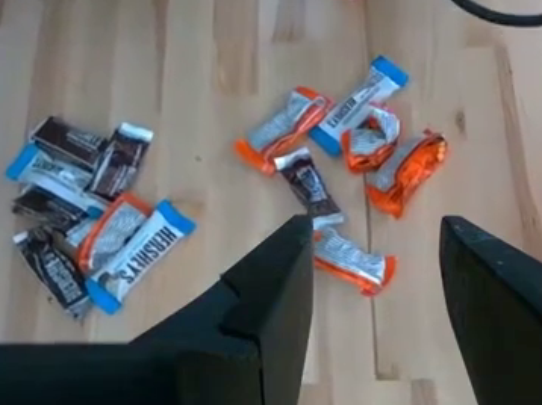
(1) Does a 1 centimeter opening suffice to grasp the orange wrapper at column 417, row 157 across its width? Format: JSON
Solution: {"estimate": false}
(2) Camera distance of the orange wrapper at column 417, row 157? [cm] Format: JSON
Solution: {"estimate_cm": 38.2}
(3) Need to know how long the orange wrapper at column 417, row 157 is before moving on. [cm] Format: JSON
Solution: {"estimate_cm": 7.3}
